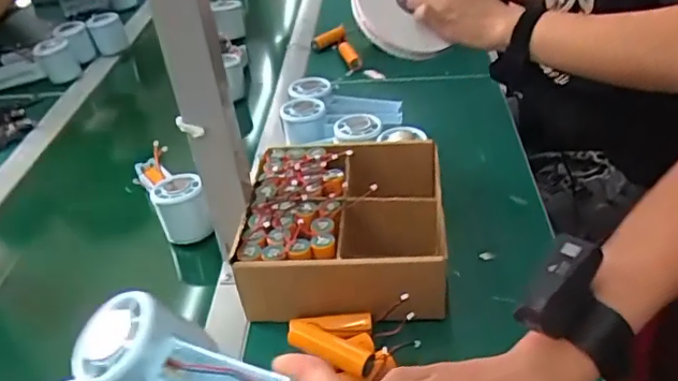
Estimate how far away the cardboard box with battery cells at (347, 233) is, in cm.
59.3
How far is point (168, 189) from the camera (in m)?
0.656
